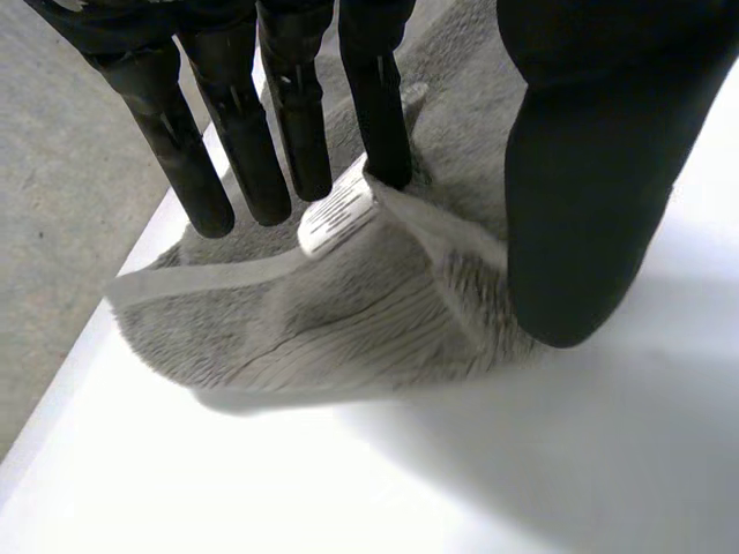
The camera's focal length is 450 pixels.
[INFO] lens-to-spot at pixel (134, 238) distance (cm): 64
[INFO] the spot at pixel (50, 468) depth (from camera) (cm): 44
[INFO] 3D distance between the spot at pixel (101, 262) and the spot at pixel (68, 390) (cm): 18
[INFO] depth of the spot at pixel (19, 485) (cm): 47
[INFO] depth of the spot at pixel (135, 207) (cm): 64
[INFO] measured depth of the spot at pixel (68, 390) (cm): 52
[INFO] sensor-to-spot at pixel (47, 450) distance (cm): 46
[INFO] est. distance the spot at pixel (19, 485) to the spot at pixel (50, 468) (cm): 7
